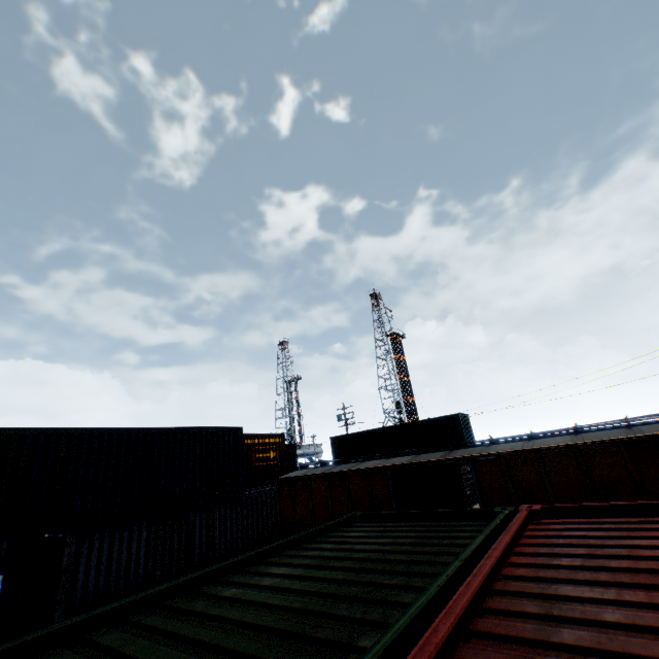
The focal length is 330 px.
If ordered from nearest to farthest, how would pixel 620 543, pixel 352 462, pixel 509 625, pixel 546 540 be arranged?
1. pixel 509 625
2. pixel 620 543
3. pixel 546 540
4. pixel 352 462

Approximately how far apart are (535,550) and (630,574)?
797 millimetres

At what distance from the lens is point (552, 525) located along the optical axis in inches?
144

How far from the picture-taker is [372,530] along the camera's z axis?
467 cm

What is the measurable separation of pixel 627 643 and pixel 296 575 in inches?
101

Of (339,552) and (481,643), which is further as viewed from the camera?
(339,552)

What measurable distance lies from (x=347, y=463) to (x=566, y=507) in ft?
31.9

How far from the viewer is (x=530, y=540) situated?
326cm

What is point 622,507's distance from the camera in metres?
3.72

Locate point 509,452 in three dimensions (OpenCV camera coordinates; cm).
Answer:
(484, 331, 888)

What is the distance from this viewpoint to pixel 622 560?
8.16 ft

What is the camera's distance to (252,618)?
93.7 inches

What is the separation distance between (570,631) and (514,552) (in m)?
1.45

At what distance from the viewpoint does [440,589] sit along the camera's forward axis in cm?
218

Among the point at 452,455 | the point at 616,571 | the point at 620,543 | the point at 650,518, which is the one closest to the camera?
the point at 616,571

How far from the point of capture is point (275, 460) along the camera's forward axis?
20719 millimetres

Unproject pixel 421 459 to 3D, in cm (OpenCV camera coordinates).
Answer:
(290, 410, 1038)

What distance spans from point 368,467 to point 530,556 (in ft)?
28.7

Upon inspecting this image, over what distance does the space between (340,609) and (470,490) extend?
75.3 feet

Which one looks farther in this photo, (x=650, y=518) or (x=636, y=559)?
(x=650, y=518)

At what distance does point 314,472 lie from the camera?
12750 millimetres

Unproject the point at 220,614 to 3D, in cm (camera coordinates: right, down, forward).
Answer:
(-83, 218, 253)

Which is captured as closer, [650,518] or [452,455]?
[650,518]
